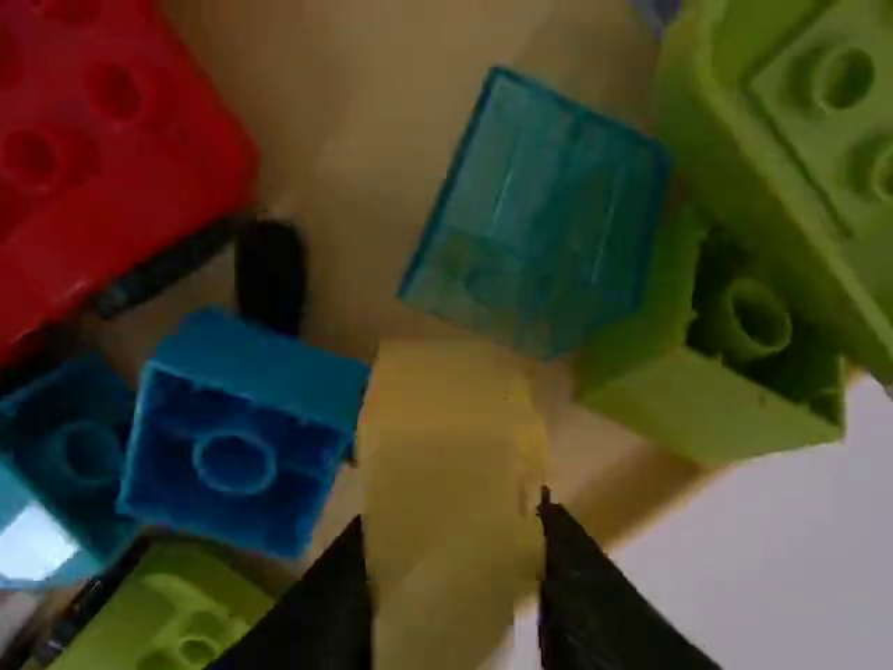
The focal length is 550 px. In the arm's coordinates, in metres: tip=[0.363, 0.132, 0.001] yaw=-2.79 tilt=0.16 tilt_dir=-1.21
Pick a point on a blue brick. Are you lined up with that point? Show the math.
Blue brick: pixel (237, 432)
Going straight down, the gripper lands at: (461, 538)
Gap right in the image ≈ -0.035 m
Gap up in the image ≈ 0.021 m
Image right, in the arm's axes = (cos(yaw), sin(yaw)) = (cos(-2.79), sin(-2.79)) = (-0.939, -0.344)
Image up, in the arm's axes = (-sin(yaw), cos(yaw)) = (0.344, -0.939)
Move = gap right · image right + gap up · image up = -0.035 · (-0.939, -0.344) + 0.021 · (0.344, -0.939) = (0.040, -0.008) m
New position = tip + move = (0.363, 0.132) + (0.040, -0.008) = (0.403, 0.124) m
Distance to move = √(0.040² + (-0.008)²) = 0.041 m
Lined up (within 0.02 m)? 0.041 ≥ 0.02, so no
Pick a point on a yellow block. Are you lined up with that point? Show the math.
Yellow block: pixel (455, 468)
Going straight down, the gripper lands at: (461, 538)
Gap right in the image ≈ 0.000 m
Gap up in the image ≈ 0.026 m
Image right, in the arm's axes = (cos(yaw), sin(yaw)) = (cos(-2.79), sin(-2.79)) = (-0.939, -0.344)
Image up, in the arm's axes = (-sin(yaw), cos(yaw)) = (0.344, -0.939)
Move = gap right · image right + gap up · image up = 0.000 · (-0.939, -0.344) + 0.026 · (0.344, -0.939) = (0.009, -0.024) m
New position = tip + move = (0.363, 0.132) + (0.009, -0.024) = (0.372, 0.108) m
Distance to move = √(0.009² + (-0.024)²) = 0.026 m
Lined up (within 0.02 m)? 0.026 ≥ 0.02, so no
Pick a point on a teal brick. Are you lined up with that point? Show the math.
Teal brick: pixel (536, 210)
Going straight down, the gripper lands at: (461, 538)
Gap right in the image ≈ 0.012 m
Gap up in the image ≈ 0.055 m
Image right, in the arm's axes = (cos(yaw), sin(yaw)) = (cos(-2.79), sin(-2.79)) = (-0.939, -0.344)
Image up, in the arm's axes = (-sin(yaw), cos(yaw)) = (0.344, -0.939)
Move = gap right · image right + gap up · image up = 0.012 · (-0.939, -0.344) + 0.055 · (0.344, -0.939) = (0.008, -0.056) m
New position = tip + move = (0.363, 0.132) + (0.008, -0.056) = (0.371, 0.076) m
Distance to move = √(0.008² + (-0.056)²) = 0.057 m
Lined up (within 0.02 m)? 0.057 ≥ 0.02, so no
